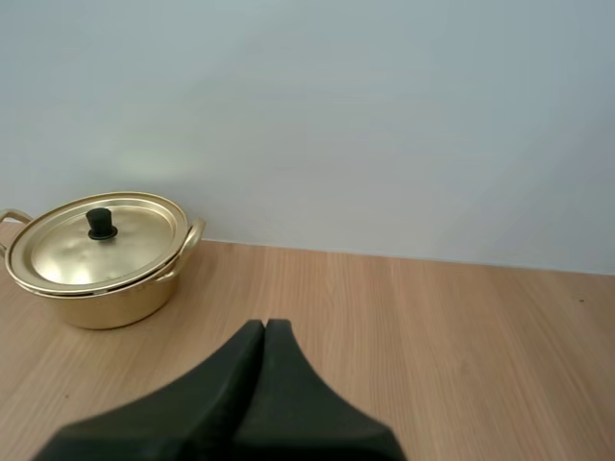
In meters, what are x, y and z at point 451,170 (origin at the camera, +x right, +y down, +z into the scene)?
(0.162, -0.074, 0.427)

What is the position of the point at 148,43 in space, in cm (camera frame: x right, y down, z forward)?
(-15.8, -18.7, 36.1)

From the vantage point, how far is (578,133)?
392mm

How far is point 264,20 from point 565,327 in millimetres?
464

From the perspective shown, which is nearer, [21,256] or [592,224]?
[21,256]

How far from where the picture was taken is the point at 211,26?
0.35 metres

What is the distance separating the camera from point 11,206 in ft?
1.63

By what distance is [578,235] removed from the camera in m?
0.47

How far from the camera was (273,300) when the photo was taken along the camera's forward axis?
0.43m

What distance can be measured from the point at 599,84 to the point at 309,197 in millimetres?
317

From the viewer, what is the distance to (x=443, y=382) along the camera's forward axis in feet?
1.18

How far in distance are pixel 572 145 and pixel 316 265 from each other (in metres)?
0.32

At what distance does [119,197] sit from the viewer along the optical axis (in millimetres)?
430

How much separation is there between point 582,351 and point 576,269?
0.489ft

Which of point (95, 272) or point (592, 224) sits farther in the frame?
point (592, 224)

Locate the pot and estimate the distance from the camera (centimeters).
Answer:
[99, 257], 35.7 centimeters

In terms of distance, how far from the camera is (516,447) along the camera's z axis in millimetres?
314

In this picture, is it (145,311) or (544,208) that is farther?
(544,208)
